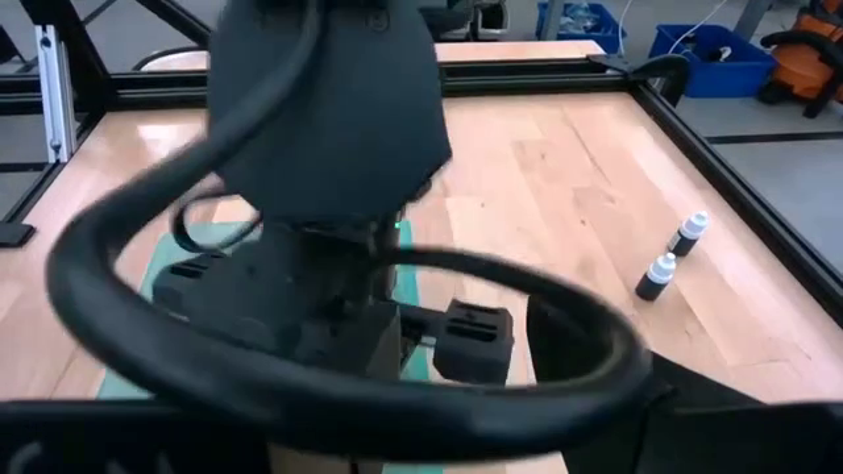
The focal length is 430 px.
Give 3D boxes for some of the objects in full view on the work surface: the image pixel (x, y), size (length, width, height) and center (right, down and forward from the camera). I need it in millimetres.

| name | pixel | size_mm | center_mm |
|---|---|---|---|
| small black bottle | [661, 271] | [20, 16, 41] | [195, 36, 348] |

